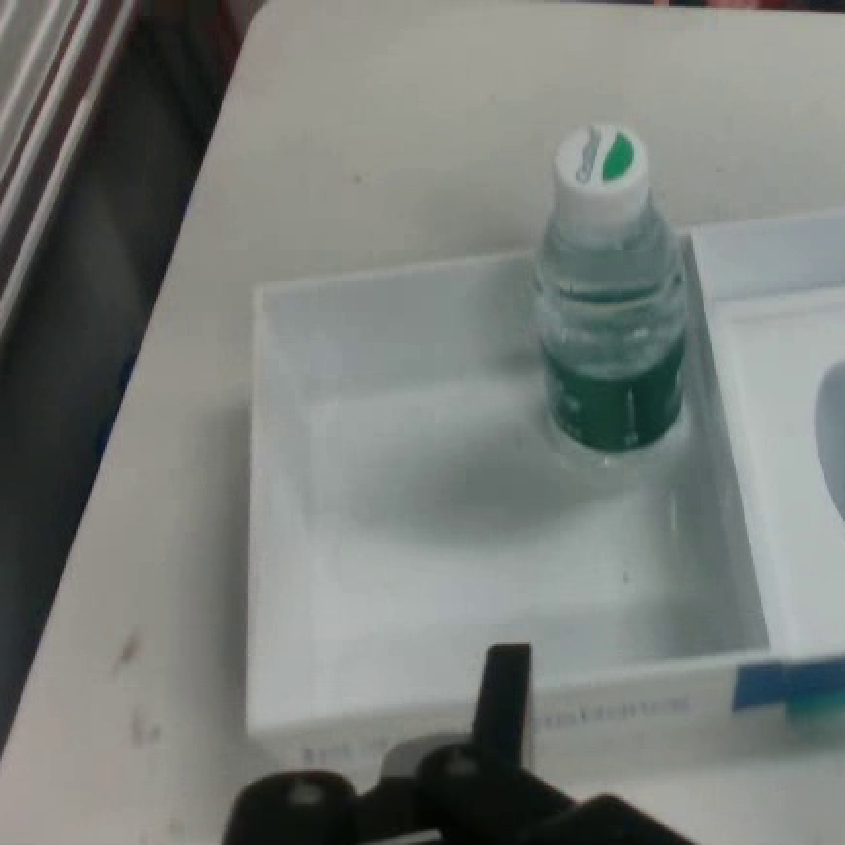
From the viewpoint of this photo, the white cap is sixteen inches away.
